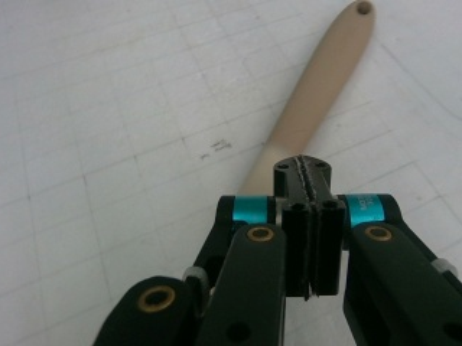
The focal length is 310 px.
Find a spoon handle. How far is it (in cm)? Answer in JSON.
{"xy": [315, 94], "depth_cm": 16.0}
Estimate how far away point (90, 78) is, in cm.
17.1
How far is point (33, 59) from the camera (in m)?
0.177
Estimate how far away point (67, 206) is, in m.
0.136
